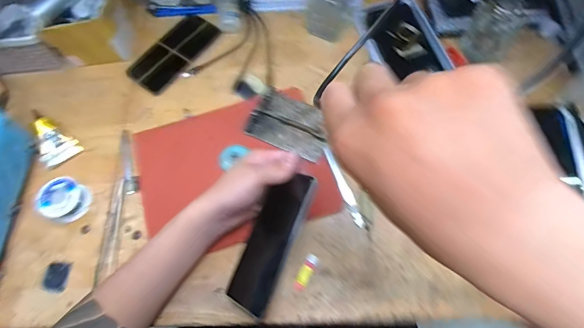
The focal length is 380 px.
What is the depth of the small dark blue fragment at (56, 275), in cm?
48.8
